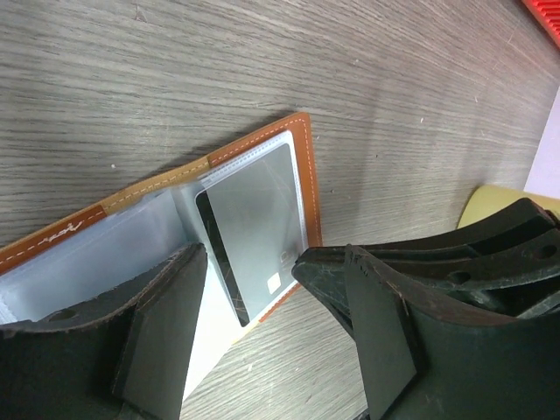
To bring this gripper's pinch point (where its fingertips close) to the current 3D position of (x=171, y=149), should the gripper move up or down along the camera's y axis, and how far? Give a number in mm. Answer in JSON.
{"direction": "up", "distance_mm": 43}

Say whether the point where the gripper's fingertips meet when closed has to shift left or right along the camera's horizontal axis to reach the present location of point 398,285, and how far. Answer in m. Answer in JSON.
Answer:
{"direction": "right", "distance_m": 0.036}

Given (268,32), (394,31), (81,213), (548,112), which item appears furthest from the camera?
(548,112)

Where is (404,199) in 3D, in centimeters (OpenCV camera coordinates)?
(9.9, -1.0, 27.4)

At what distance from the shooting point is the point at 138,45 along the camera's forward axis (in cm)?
11.7

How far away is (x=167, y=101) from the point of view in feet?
0.422

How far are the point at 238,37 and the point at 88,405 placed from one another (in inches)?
5.25

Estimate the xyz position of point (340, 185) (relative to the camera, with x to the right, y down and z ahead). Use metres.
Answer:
(0.037, -0.016, 0.213)

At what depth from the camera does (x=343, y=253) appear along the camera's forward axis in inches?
7.11

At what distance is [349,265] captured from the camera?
138 mm

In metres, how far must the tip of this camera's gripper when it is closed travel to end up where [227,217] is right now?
0.026

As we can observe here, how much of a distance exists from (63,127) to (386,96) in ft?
0.593

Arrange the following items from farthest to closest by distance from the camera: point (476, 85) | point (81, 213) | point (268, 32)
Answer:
point (476, 85)
point (268, 32)
point (81, 213)

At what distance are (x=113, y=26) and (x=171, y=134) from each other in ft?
0.130

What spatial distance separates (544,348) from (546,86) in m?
0.531

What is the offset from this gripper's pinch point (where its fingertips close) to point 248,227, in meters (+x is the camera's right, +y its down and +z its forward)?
(-0.012, -0.011, 0.013)

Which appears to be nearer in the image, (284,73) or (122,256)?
(122,256)

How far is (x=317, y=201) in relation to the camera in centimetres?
20.1

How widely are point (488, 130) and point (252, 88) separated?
30.5 centimetres

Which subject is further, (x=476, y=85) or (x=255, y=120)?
(x=476, y=85)

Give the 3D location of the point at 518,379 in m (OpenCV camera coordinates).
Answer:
(0.033, 0.023, 0.048)

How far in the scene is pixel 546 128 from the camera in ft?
1.641

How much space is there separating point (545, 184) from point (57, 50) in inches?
25.24

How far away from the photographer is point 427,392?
0.070 m

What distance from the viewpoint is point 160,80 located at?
12.5 cm

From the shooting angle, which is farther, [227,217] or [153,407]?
[227,217]

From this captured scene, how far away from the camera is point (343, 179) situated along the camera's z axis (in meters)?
0.214
